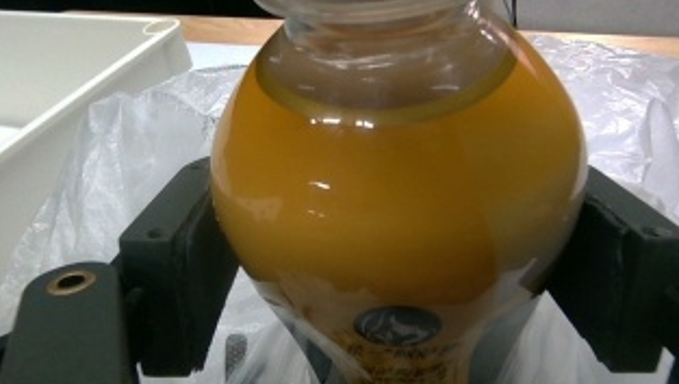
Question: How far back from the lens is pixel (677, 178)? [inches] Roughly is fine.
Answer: 8 in

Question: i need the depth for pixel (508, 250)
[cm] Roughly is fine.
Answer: 6 cm

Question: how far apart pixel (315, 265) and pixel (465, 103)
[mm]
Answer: 29 mm

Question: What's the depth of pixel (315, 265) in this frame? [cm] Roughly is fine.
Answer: 6 cm

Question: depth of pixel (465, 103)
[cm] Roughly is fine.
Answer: 6 cm

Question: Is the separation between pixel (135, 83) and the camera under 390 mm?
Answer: yes

